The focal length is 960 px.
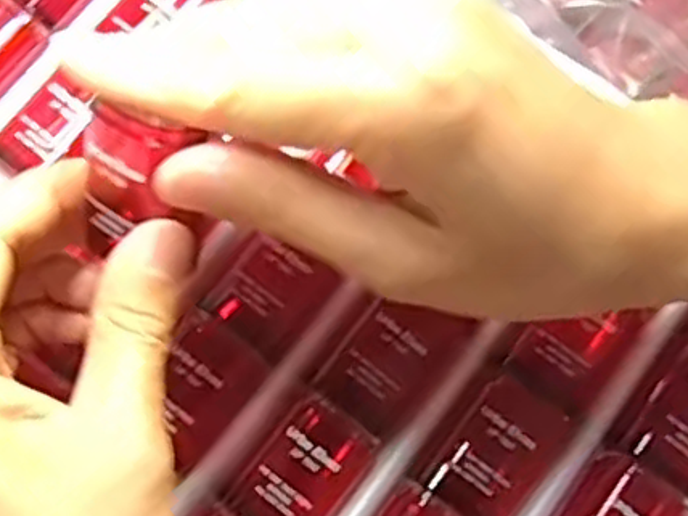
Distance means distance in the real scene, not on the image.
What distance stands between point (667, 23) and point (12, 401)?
0.337 m

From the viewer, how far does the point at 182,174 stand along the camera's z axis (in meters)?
0.197

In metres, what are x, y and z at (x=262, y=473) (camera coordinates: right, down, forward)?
(-0.024, 0.062, 0.275)

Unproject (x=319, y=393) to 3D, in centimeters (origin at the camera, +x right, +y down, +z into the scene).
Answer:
(-0.8, 4.0, 28.5)

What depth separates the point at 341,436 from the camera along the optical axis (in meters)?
0.283

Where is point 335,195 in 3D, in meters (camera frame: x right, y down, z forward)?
(-0.002, -0.013, 0.202)

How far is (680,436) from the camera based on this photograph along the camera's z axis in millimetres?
285

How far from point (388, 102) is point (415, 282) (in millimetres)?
44

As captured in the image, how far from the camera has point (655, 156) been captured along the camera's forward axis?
0.216 metres

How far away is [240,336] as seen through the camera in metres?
0.288

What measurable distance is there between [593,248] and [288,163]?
0.066 m

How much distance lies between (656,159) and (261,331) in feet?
0.417

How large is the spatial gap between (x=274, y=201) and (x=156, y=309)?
0.118 feet

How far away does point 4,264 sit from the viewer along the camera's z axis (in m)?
0.206

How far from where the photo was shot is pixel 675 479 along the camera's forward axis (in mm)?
284

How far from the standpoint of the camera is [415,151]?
7.14 inches

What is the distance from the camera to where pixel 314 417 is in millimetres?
283
